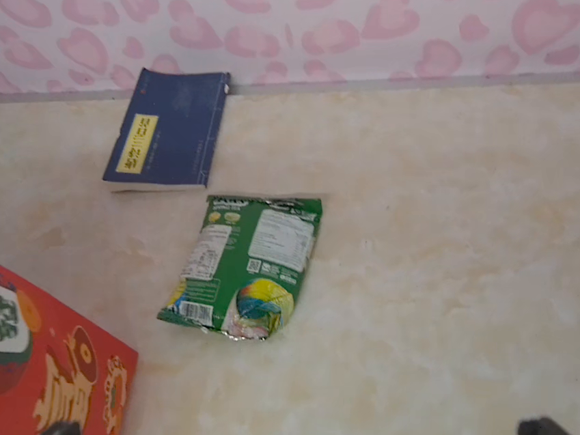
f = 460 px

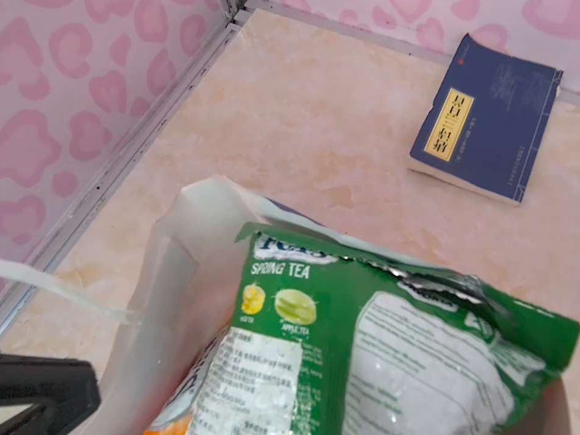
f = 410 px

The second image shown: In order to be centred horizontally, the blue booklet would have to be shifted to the left.
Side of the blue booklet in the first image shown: left.
